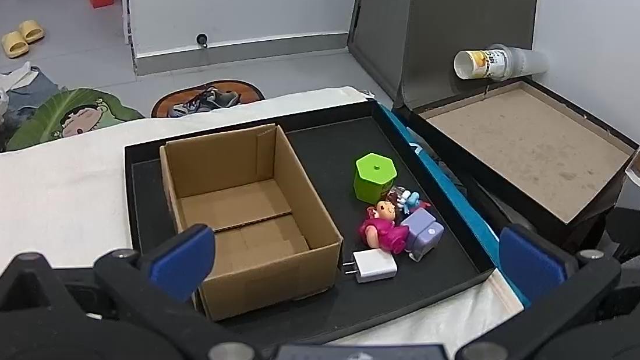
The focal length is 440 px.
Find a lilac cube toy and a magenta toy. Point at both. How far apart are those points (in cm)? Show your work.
Lilac cube toy: at (426, 230), depth ≈ 52.9 cm
Magenta toy: at (381, 233), depth ≈ 52.3 cm
Offset in the image plane ≈ 5.7 cm
Depth offset = 52.9 − 52.3 = 0.6 cm
Straight-line distance = √(offset in the image plane² + depth offset²) = √(5.7² + 0.6²) = 5.7 cm
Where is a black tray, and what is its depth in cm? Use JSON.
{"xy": [329, 138], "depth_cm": 69.3}
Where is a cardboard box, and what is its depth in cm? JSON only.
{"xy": [241, 183], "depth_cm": 57.5}
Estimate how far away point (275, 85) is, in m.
1.62
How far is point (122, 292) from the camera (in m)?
0.07
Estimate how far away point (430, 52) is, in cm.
90.3
